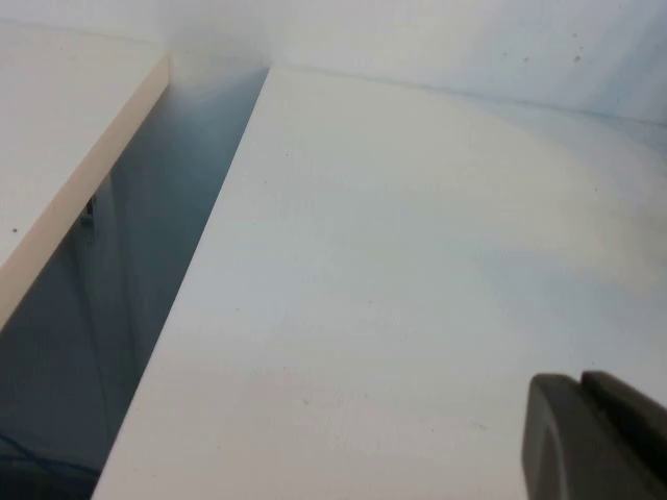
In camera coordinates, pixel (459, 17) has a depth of 53 cm.
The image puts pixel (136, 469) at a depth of 26 cm.
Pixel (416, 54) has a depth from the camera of 56 cm.
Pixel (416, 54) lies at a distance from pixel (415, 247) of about 24 cm.
